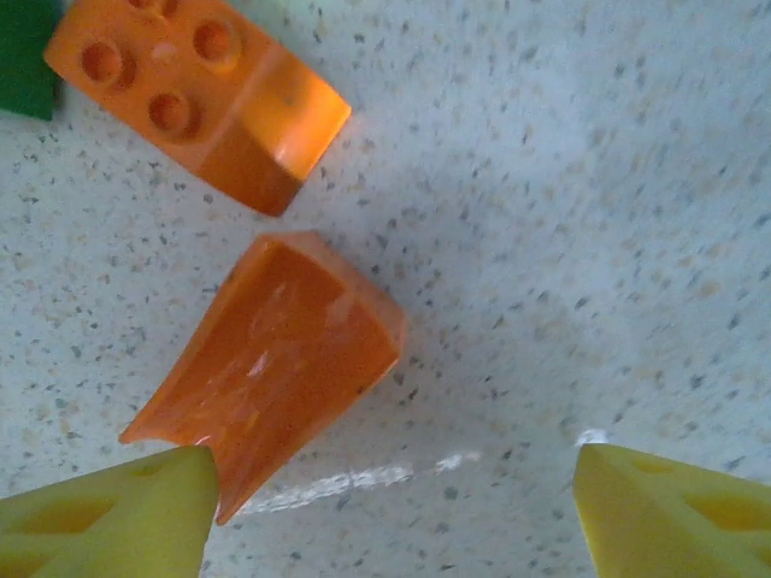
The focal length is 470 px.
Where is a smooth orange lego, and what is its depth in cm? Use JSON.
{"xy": [271, 361], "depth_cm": 9.4}
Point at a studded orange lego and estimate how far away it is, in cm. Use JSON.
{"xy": [199, 90], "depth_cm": 9.2}
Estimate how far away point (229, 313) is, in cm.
8.8
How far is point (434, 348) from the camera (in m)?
0.12
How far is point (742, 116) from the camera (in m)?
0.11
